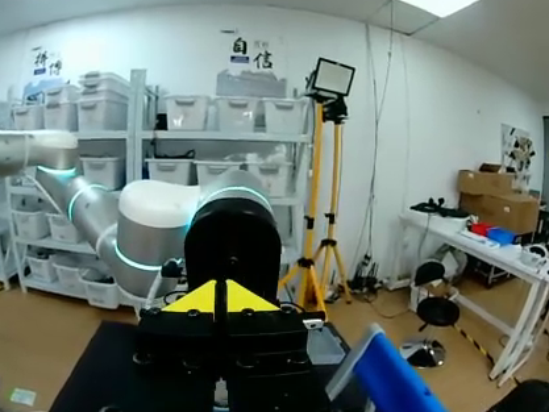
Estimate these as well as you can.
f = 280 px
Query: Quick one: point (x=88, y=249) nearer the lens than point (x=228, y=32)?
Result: yes
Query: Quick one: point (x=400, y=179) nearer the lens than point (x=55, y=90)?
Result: no
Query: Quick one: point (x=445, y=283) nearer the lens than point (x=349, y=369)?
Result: no
